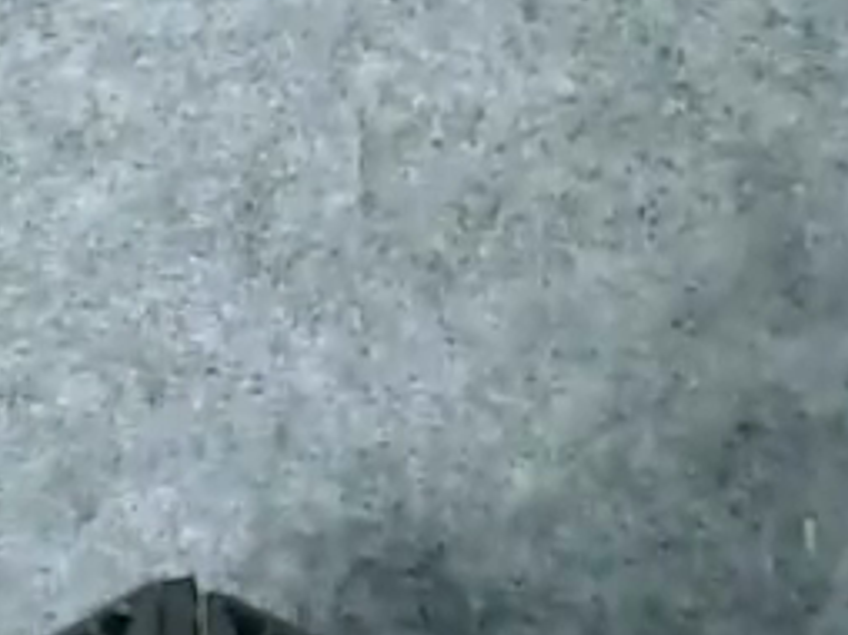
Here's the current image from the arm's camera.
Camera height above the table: 17 cm
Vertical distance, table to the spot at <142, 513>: 0 cm
